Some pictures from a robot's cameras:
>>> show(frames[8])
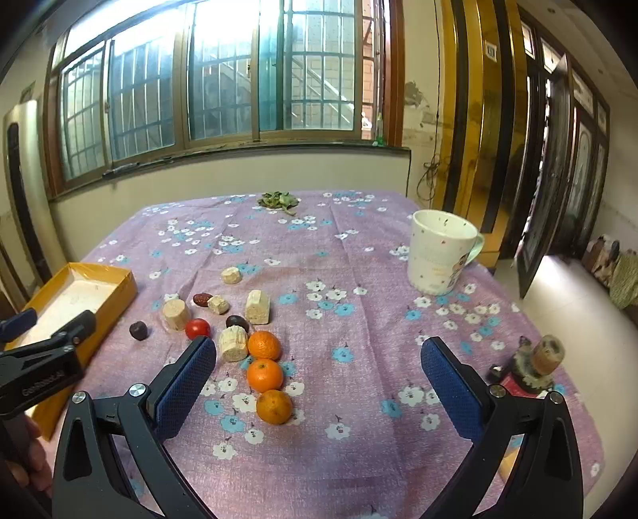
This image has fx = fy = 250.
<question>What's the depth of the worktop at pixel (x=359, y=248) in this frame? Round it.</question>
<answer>approx. 45 cm</answer>
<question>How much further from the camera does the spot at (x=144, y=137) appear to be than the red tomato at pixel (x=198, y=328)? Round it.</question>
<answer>approx. 97 cm</answer>
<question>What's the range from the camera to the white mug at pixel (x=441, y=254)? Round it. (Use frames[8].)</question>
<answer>approx. 29 cm</answer>
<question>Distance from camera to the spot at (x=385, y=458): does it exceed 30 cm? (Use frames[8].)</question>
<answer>no</answer>
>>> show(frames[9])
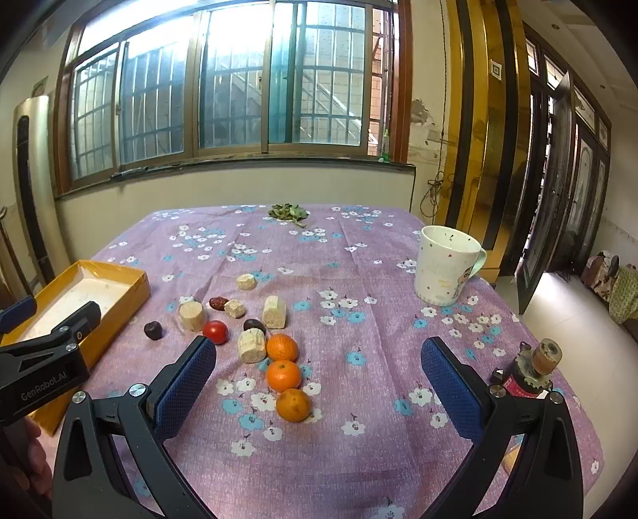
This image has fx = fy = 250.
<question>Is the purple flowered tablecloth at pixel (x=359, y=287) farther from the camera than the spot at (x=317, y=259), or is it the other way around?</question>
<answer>the spot at (x=317, y=259)</answer>
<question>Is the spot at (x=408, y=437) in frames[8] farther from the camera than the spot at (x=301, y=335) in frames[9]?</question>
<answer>no</answer>
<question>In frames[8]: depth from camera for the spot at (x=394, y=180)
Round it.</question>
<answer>approx. 138 cm</answer>
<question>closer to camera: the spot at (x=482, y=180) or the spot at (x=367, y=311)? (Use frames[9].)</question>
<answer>the spot at (x=367, y=311)</answer>
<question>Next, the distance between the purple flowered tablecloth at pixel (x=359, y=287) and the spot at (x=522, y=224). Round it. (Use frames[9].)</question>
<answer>approx. 219 cm</answer>
